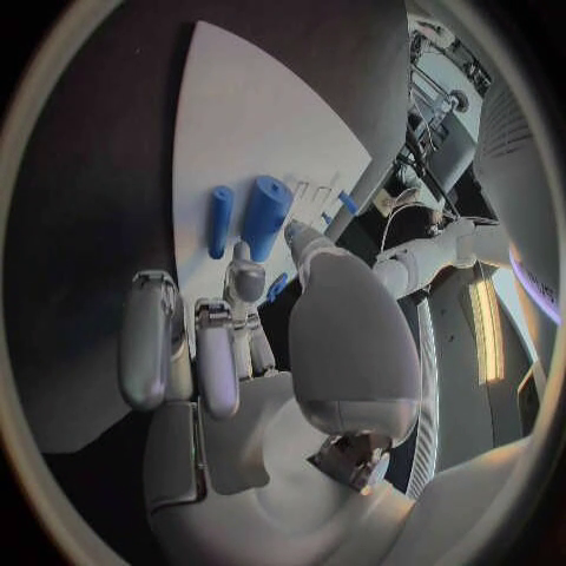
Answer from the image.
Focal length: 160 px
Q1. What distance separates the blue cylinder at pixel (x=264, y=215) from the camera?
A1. roughly 4.6 inches

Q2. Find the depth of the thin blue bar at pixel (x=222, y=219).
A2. roughly 4.0 inches

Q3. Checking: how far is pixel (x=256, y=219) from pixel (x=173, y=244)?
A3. roughly 2.6 inches

